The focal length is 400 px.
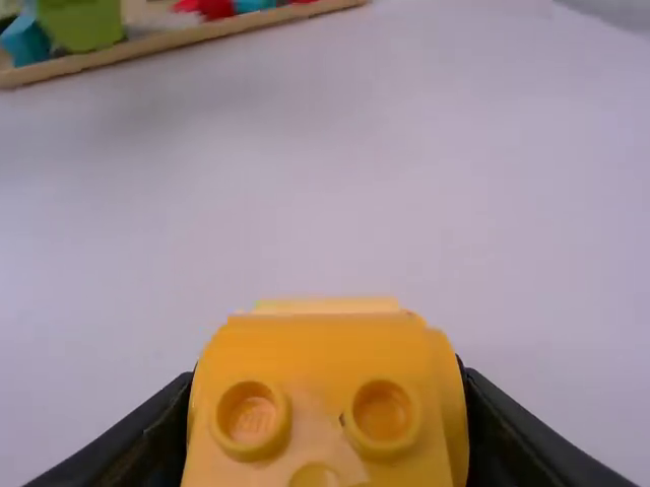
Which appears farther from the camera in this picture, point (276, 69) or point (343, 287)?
point (276, 69)

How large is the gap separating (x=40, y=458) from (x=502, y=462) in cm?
16.0

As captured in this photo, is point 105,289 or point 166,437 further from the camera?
point 105,289

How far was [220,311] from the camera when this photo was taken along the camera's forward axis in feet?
0.59

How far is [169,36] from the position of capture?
14.56 inches

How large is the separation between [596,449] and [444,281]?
0.08m

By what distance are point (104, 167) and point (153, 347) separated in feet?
0.49

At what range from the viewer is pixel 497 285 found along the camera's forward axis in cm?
17.8

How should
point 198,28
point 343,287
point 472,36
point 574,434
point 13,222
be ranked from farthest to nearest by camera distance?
point 198,28 > point 472,36 > point 13,222 > point 343,287 > point 574,434

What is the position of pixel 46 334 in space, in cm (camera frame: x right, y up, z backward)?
(-12.8, -3.9, -18.0)

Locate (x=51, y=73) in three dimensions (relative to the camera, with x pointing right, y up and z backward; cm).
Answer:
(-24.4, 15.5, -35.0)

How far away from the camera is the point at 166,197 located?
236 millimetres

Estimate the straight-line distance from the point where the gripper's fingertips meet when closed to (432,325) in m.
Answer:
0.09

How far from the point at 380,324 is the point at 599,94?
0.972 ft

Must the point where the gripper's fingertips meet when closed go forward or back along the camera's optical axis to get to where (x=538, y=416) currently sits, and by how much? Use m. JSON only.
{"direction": "forward", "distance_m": 0.046}

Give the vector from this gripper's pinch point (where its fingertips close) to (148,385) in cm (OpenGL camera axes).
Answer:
(-7.2, -2.1, -6.5)

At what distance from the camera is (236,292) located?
187 millimetres

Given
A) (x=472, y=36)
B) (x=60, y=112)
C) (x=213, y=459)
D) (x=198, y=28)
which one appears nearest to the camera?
(x=213, y=459)

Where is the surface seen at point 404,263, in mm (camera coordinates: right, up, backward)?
(37, -7, -190)

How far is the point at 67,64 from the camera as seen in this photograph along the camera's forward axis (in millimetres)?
349

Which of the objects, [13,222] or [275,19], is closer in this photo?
[13,222]

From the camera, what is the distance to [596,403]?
14.2 cm

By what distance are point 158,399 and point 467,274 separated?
145mm

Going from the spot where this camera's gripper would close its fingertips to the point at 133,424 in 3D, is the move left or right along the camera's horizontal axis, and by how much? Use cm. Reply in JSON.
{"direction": "left", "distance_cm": 3.4}

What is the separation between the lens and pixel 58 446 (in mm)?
147

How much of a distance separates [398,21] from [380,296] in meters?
0.32

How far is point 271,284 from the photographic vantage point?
0.19m
